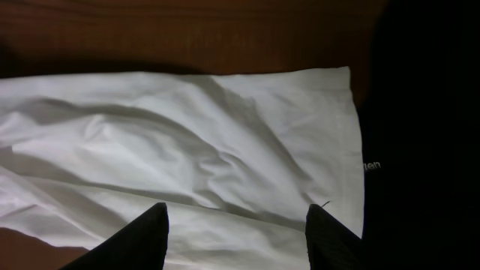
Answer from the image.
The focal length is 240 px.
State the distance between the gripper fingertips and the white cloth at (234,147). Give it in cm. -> 17.1 centimetres.
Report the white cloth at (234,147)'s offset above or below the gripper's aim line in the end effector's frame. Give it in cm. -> 5.2 centimetres down.
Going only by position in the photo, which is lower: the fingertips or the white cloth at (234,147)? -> The fingertips.
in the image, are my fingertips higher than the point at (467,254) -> Yes.
